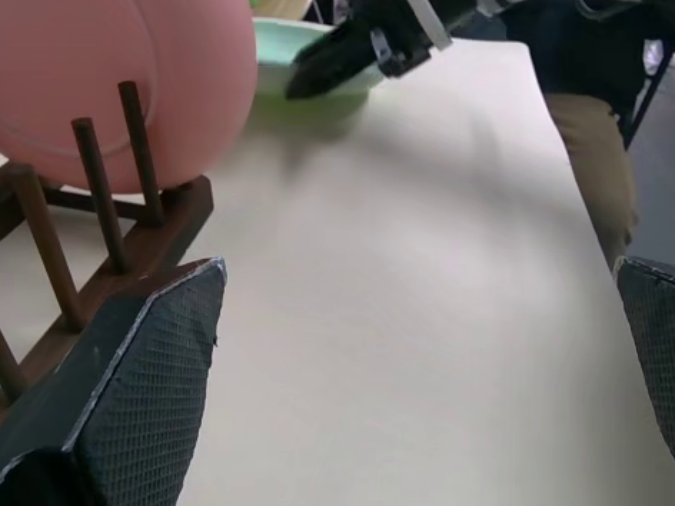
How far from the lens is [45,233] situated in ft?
0.736

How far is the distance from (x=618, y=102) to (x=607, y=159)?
6.37 inches

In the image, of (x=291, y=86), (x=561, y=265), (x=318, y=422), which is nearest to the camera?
(x=318, y=422)

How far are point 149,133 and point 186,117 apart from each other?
0.84 inches

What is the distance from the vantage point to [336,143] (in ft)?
1.304

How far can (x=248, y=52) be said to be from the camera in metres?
0.271

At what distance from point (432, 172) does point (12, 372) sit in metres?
0.265

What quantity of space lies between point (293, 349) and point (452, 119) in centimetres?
25.6

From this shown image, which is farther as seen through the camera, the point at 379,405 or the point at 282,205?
the point at 282,205

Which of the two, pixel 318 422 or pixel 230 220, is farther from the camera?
pixel 230 220

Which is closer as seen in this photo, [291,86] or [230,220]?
[230,220]

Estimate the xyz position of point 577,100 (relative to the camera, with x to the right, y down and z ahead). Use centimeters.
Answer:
(40.9, -26.0, 93.7)

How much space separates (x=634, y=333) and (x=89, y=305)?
229 millimetres

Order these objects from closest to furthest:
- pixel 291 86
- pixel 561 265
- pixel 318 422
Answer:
pixel 318 422 → pixel 561 265 → pixel 291 86

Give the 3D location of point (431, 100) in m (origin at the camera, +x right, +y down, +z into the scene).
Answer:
(0.077, -0.125, 0.459)

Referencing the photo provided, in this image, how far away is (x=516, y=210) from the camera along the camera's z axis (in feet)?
1.154

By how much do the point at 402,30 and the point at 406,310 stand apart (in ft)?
0.627

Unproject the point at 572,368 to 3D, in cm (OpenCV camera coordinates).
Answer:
(10.9, 5.3, 25.8)

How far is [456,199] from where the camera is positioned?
1.174 ft

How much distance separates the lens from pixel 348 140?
1.318ft

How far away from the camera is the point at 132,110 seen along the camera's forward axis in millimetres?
261

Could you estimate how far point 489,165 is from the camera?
0.389 m

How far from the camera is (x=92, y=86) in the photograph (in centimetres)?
27.6
